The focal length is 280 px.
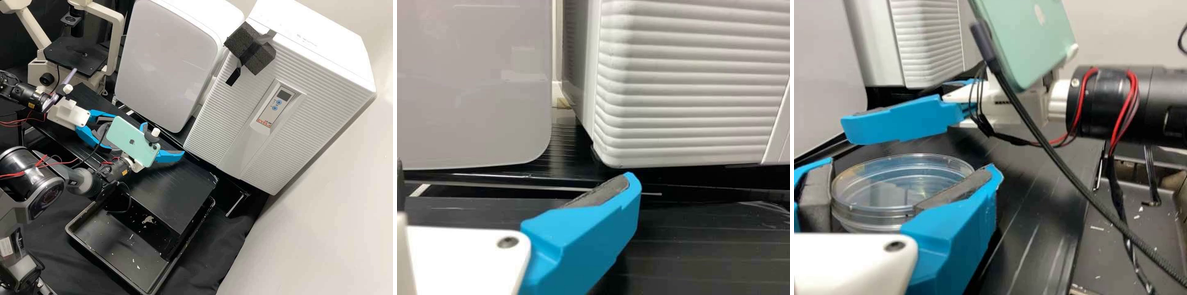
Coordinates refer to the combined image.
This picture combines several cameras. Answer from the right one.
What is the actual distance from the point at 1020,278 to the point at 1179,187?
1.341 feet

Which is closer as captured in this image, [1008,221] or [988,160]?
[1008,221]

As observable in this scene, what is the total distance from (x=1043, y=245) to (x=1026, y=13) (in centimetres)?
14.7

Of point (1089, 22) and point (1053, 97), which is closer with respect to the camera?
point (1053, 97)

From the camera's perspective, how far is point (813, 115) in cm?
32.0

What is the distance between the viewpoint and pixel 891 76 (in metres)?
0.413

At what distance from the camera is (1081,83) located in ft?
0.642

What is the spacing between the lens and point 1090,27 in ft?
2.015

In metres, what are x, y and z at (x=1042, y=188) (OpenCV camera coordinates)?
(0.045, 0.036, 0.228)

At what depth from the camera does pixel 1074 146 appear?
11.88 inches

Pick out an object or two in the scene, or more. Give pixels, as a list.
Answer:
- dish (895, 212)

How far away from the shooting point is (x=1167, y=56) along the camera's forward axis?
0.586 m

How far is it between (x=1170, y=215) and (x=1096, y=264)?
6.77 inches

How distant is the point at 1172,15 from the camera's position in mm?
550

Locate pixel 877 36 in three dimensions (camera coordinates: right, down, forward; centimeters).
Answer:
(-15.3, -15.0, 38.5)

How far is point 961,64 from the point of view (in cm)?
51.4

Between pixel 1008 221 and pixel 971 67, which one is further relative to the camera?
pixel 971 67

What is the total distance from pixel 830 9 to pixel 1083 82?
12.08 inches
